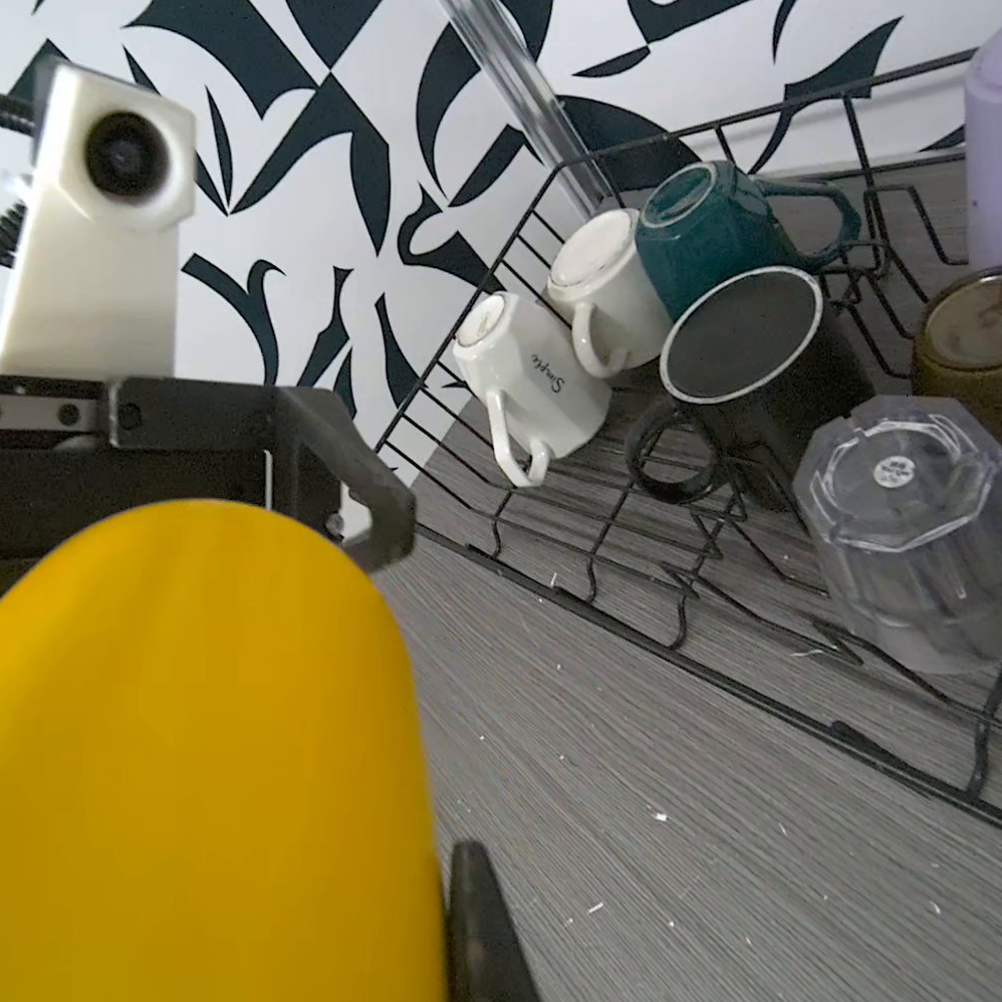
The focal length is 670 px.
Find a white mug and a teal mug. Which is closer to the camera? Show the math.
White mug: at (546, 401), depth: about 48.4 cm
Teal mug: at (707, 229), depth: about 37.7 cm
Comparison: 37.7 < 48.4
Closer to the camera: teal mug
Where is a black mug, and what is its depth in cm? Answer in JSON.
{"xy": [760, 371], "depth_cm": 30.8}
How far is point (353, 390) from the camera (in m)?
0.708
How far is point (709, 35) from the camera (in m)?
0.543
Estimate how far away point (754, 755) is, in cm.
34.5
